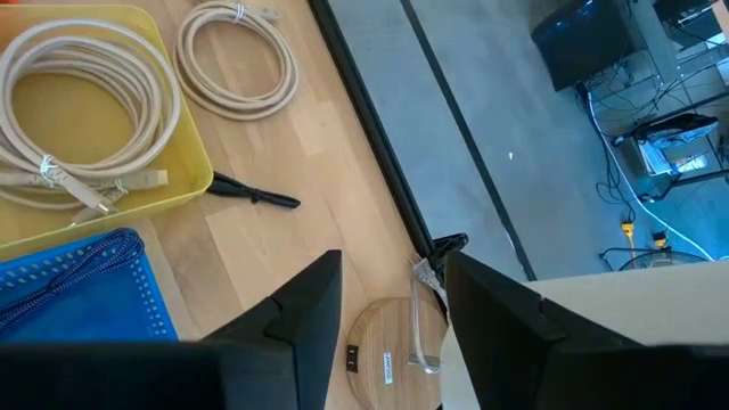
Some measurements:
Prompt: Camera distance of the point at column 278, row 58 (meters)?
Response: approximately 0.481 m

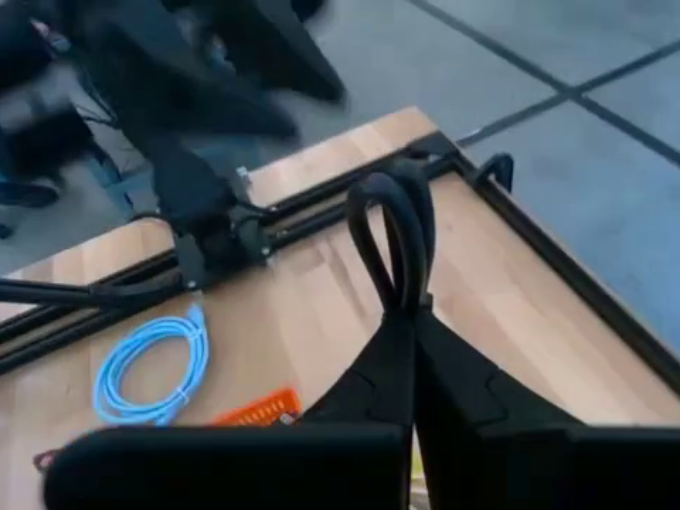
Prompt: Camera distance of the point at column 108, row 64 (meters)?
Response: approximately 0.178 m

